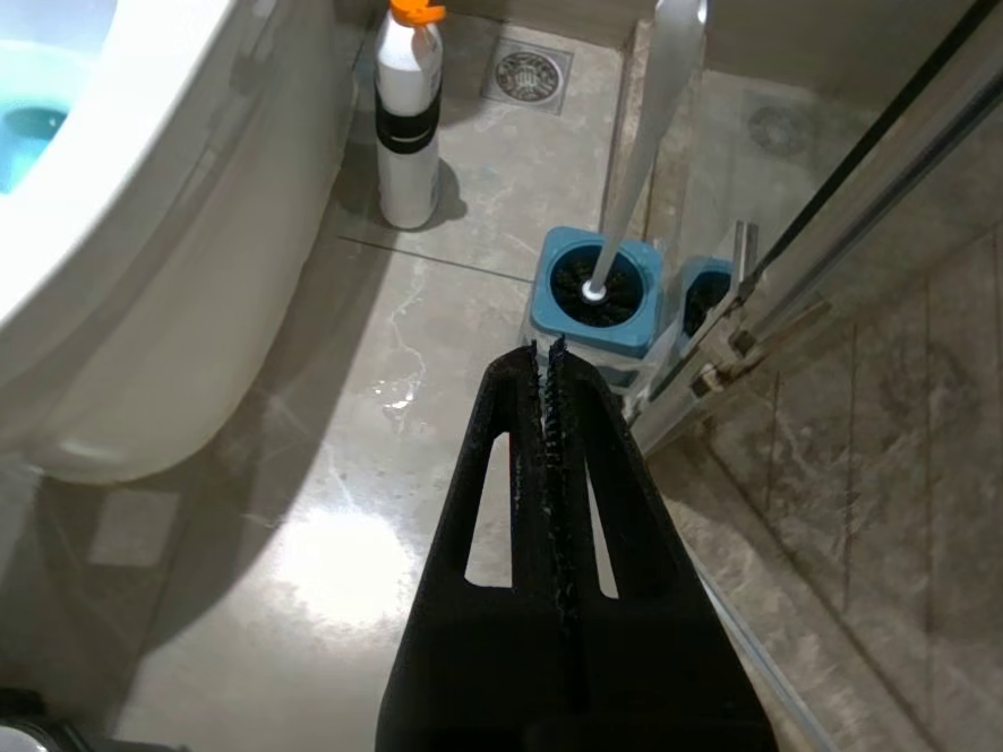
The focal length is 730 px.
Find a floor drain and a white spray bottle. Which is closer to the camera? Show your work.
Floor drain: at (528, 76), depth ≈ 90.9 cm
White spray bottle: at (404, 124), depth ≈ 65.6 cm
Compare the depths: 65.6 < 90.9
Closer: white spray bottle
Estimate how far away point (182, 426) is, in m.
0.652
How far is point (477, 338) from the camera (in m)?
0.772
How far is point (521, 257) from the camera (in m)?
0.809
